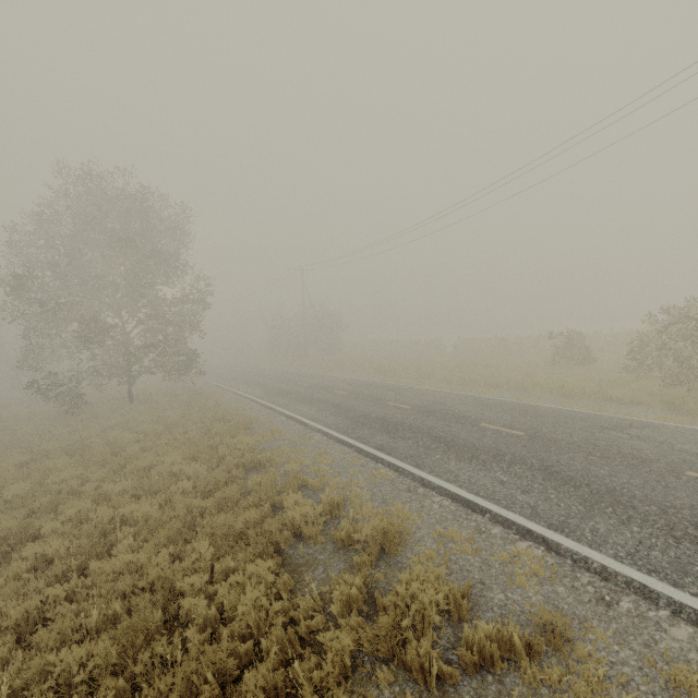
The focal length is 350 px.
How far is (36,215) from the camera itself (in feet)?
59.3

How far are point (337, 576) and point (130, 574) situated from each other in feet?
13.2

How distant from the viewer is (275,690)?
3865 millimetres

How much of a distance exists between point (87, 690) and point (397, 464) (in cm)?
675

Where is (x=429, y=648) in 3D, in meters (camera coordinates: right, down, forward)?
(0.88, 3.30, 3.85)

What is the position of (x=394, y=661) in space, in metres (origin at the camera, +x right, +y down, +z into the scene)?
(0.53, 3.64, 4.06)

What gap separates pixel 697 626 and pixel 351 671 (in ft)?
13.2

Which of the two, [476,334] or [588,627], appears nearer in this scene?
[588,627]

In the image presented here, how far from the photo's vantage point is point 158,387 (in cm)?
3034

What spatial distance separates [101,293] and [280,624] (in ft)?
77.0

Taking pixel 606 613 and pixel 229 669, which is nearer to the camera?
pixel 229 669

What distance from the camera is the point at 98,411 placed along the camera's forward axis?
2084 centimetres

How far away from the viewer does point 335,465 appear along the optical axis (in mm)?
9938

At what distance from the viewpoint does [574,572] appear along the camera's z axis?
5.04m

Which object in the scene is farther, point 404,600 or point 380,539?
point 380,539

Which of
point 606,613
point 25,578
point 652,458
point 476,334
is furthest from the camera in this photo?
point 476,334

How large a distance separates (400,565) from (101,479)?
896 centimetres

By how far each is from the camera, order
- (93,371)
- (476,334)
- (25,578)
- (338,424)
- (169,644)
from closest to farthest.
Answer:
(169,644) → (25,578) → (338,424) → (93,371) → (476,334)

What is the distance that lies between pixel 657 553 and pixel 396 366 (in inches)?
841

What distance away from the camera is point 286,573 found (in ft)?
17.9
